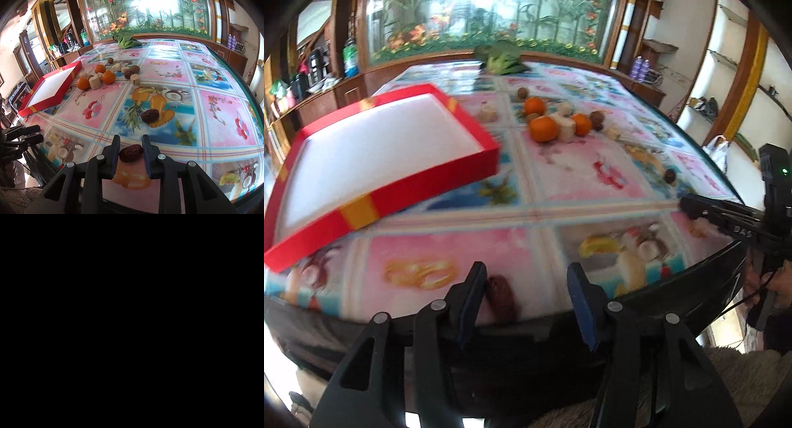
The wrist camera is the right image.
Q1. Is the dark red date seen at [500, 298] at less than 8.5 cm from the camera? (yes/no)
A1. No.

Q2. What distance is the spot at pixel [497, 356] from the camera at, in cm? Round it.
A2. 9

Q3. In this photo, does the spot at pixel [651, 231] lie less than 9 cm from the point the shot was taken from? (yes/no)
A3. No.

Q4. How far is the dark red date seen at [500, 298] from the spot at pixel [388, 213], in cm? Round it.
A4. 10

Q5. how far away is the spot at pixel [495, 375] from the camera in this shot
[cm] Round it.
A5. 8

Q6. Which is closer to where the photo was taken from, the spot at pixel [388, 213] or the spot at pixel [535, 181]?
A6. spot at pixel [388, 213]

